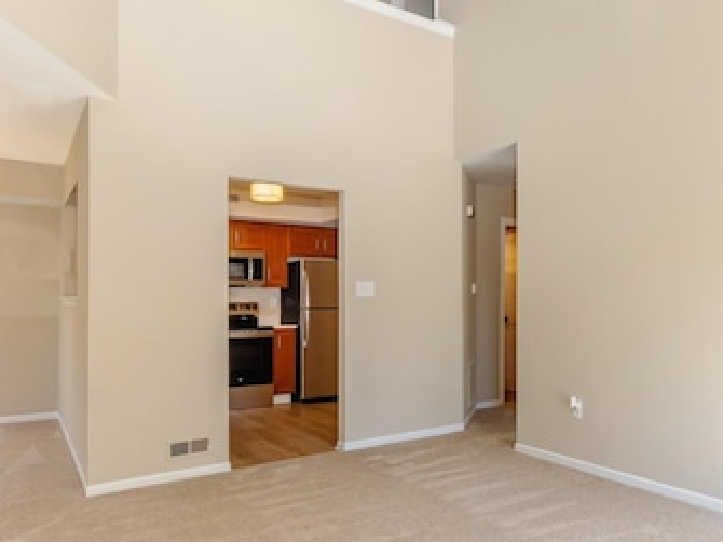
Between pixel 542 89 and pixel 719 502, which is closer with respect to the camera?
pixel 719 502

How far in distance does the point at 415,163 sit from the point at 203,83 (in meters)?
1.70

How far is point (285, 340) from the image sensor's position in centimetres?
714

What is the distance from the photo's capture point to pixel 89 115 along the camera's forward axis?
3954 mm

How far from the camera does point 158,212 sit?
4.07 meters

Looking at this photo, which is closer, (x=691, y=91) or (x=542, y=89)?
(x=691, y=91)

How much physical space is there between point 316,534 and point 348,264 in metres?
2.23

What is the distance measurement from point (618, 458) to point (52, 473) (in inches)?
155

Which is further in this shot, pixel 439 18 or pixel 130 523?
pixel 439 18

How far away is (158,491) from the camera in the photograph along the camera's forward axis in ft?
12.4

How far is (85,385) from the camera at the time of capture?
3959mm

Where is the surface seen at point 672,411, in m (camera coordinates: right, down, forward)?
(1.89, 0.85, 3.03)

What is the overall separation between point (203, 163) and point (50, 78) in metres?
0.90

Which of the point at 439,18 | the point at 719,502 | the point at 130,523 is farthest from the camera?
the point at 439,18

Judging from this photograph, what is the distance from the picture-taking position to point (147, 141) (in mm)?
4076

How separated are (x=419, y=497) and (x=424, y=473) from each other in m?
0.46

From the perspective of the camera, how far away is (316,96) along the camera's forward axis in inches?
183

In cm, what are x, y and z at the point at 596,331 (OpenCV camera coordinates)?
(164, 42, 360)

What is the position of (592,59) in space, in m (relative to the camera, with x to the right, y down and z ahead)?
(1.61, -1.45, 3.71)

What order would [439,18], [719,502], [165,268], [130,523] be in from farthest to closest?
1. [439,18]
2. [165,268]
3. [130,523]
4. [719,502]

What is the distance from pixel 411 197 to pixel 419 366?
146 cm

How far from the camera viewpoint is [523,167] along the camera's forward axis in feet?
14.1

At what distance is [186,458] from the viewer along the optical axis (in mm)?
4045
